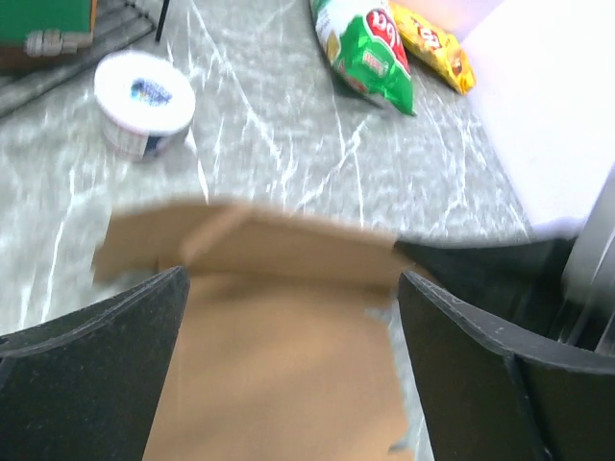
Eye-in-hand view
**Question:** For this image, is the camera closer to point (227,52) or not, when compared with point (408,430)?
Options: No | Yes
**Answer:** No

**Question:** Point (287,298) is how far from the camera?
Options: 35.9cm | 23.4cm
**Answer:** 35.9cm

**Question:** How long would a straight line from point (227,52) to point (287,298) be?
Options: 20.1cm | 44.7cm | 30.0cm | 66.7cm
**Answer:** 30.0cm

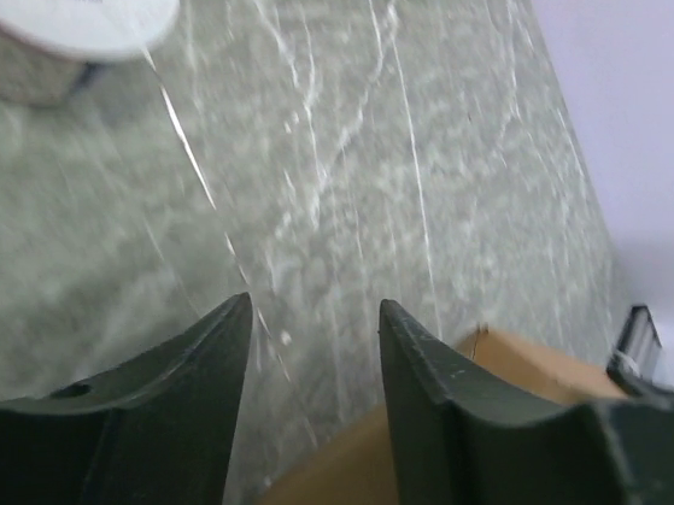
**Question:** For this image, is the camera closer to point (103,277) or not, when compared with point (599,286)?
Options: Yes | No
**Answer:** Yes

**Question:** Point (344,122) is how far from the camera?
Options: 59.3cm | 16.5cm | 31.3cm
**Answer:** 31.3cm

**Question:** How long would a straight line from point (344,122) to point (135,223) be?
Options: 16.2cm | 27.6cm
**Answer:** 16.2cm

